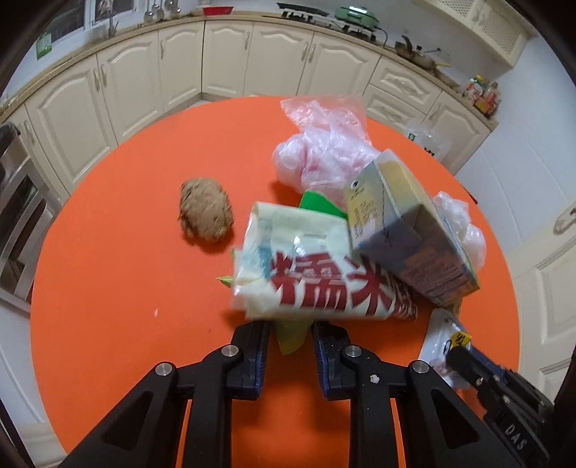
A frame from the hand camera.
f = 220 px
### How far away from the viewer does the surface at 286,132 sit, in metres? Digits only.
0.212

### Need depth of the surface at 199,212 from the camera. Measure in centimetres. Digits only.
13.4

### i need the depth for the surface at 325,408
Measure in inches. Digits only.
4.2

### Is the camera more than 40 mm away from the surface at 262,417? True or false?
True.

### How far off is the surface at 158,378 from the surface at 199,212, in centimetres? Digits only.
9.9

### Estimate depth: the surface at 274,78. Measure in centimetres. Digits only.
127.5

